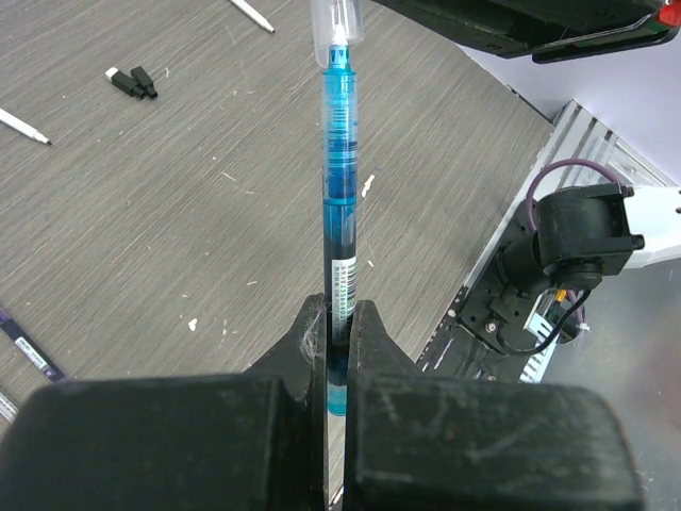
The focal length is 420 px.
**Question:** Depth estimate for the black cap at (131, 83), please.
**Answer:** The camera is 41.5 cm from the black cap at (131, 83).

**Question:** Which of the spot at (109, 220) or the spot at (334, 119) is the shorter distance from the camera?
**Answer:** The spot at (334, 119), by the look of it.

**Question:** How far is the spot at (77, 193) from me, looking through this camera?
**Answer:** Roughly 37.7 cm.

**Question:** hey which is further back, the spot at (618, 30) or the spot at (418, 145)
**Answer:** the spot at (418, 145)

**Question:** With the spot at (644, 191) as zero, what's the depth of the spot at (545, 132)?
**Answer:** 23.5 cm more distance.

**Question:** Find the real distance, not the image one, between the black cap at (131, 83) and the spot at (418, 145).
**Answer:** It's about 32.2 cm.

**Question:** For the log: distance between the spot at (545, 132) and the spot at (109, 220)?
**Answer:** It's about 55.7 cm.

